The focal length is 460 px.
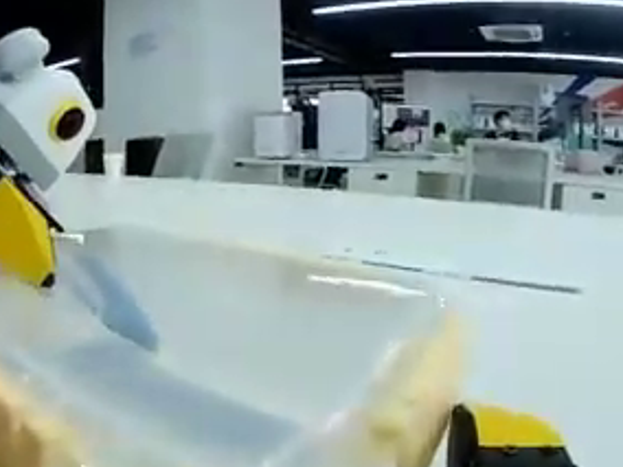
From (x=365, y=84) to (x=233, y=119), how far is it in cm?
284.9

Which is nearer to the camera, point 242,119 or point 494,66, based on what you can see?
point 242,119

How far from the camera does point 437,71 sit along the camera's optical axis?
18.657ft

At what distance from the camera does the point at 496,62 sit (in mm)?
5577

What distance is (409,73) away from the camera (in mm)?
5690

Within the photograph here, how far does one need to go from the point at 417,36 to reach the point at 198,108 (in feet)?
11.717

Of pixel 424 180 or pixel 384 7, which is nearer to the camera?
pixel 424 180

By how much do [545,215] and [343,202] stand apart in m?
0.432

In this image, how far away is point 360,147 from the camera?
257.7cm

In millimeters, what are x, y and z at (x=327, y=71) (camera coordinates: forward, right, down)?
(5441, 261, -1961)

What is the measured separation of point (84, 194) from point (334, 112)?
181.8 centimetres

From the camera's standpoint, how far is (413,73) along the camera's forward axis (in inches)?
223.30

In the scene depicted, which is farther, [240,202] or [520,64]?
[520,64]

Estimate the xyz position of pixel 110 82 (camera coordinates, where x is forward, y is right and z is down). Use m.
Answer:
(3.277, -1.550, -1.212)

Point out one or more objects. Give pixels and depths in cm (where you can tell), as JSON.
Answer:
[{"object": "pillar", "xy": [191, 49], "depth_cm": 289.6}, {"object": "clear plastic storage box", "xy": [191, 411]}]

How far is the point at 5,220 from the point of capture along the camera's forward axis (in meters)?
0.136

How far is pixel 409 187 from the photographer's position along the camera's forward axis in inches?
96.17

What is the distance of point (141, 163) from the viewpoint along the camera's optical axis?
2873mm
